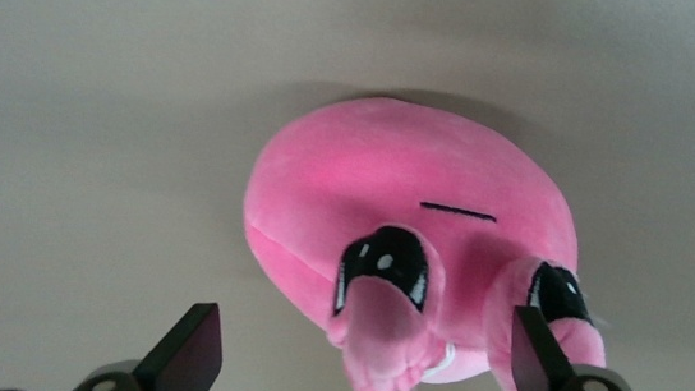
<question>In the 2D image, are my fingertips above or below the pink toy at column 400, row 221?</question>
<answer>below</answer>
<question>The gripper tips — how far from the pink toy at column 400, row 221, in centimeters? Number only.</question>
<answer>6.5</answer>
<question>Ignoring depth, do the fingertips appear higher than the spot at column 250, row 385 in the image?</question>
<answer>yes</answer>
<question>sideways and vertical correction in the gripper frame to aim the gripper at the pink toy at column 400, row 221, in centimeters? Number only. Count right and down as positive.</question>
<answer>(1.2, -2.4)</answer>
